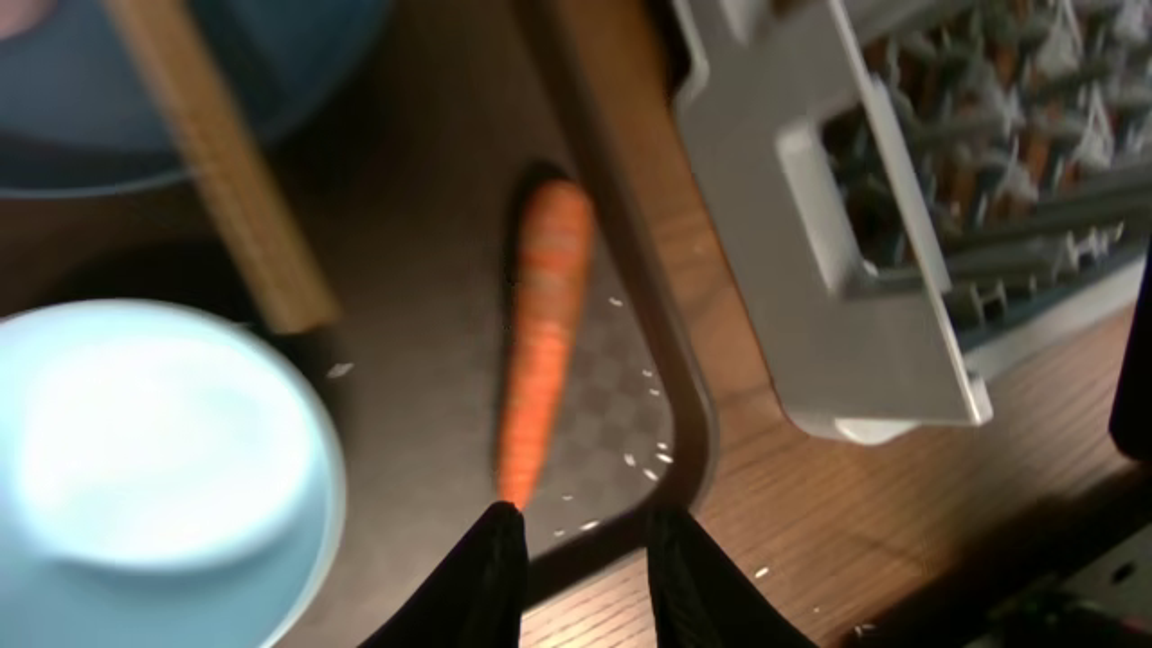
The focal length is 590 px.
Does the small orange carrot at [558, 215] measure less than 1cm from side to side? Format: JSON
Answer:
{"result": false}
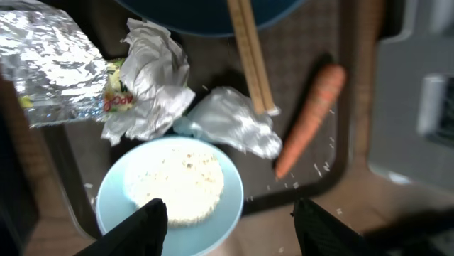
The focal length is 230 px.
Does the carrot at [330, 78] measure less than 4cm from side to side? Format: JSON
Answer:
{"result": true}
